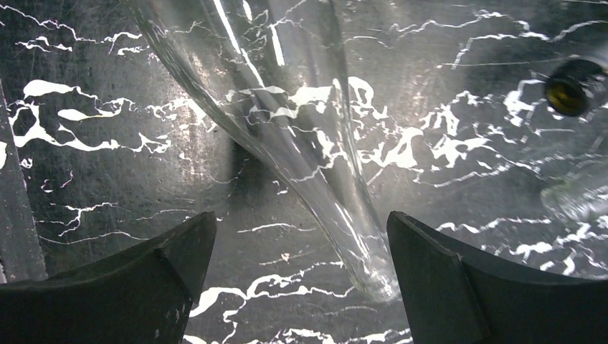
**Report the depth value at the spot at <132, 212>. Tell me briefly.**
From where the picture was taken, the spot at <132, 212> is about 20.3 centimeters away.

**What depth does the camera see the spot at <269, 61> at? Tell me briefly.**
Along the camera's viewing axis, the spot at <269, 61> is 18.4 centimeters out.

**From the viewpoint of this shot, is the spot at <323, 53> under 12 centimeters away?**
No.

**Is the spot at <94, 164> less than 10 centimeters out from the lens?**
No.

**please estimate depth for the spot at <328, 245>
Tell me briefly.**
In this image, the depth of the spot at <328, 245> is roughly 22.5 centimeters.

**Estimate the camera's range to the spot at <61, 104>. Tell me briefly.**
The estimated depth of the spot at <61, 104> from the camera is 17.9 centimeters.

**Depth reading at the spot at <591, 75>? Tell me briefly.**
The distance between the lens and the spot at <591, 75> is 15.1 centimeters.

